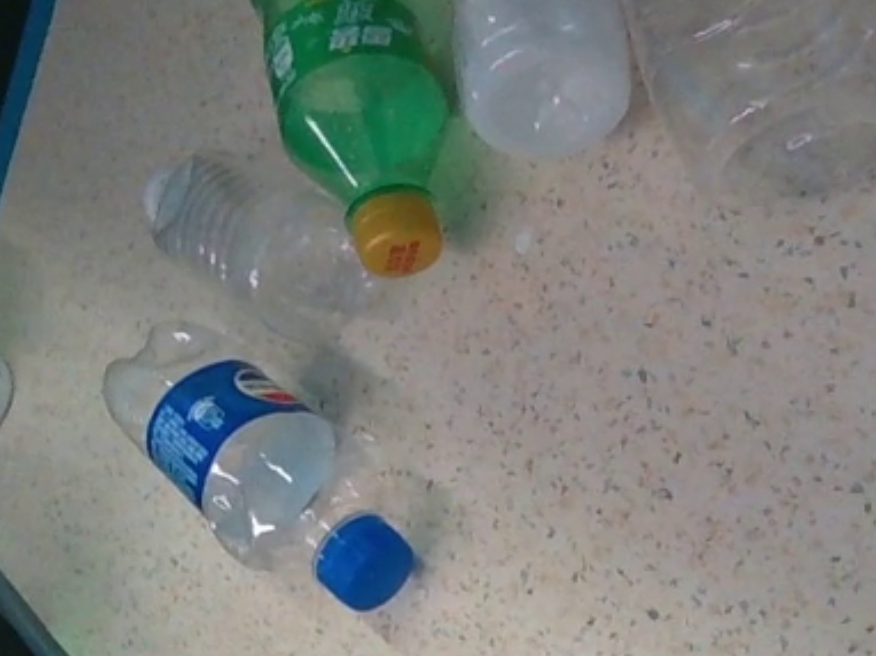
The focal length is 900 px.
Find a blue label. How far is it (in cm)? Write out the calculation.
Position in the image: (225, 397)
Opposite edges: (161, 469), (265, 376)
Apparent size = √((265 − 161)² + (469 − 376)²) = 140 px
Real size ≈ 5.2 cm
Depth = focal length × real size ÷ apparent size = 900 × 5.2 ÷ 140 = 33.4 cm
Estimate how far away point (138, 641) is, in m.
0.43
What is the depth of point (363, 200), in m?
0.30
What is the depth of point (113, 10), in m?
0.53
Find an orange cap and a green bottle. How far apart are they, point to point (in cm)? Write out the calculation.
Orange cap: pixel (393, 225), depth ≈ 30.0 cm
Green bottle: pixel (363, 106), depth ≈ 30.7 cm
Offset across the image ≈ 4.4 cm
Depth offset = 30.7 − 30.0 = 0.7 cm
Distance = √(offset across the image² + depth offset²) = √(4.4² + 0.7²) = 4.5 cm
